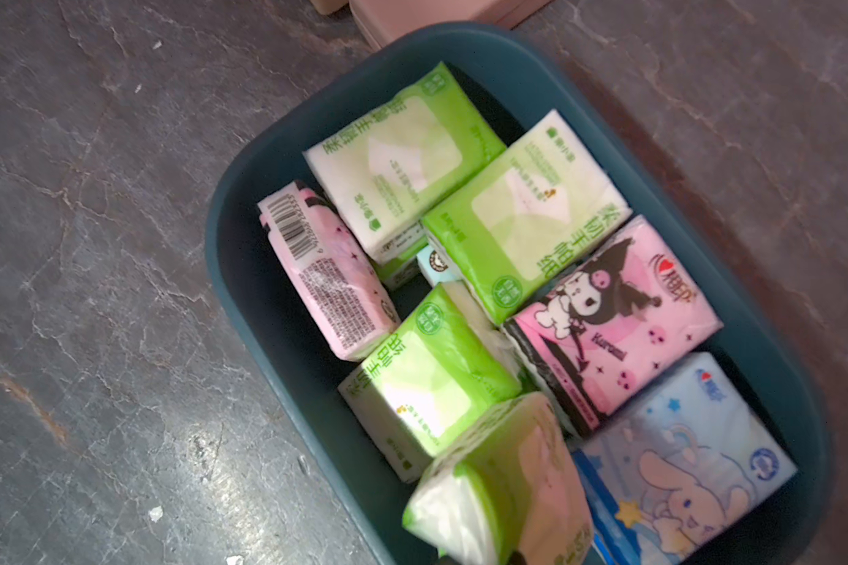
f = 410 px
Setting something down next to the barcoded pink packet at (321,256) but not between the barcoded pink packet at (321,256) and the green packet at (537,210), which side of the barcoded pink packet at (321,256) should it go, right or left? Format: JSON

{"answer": "left"}

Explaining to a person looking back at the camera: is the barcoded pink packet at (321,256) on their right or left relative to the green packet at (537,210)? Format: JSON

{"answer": "right"}

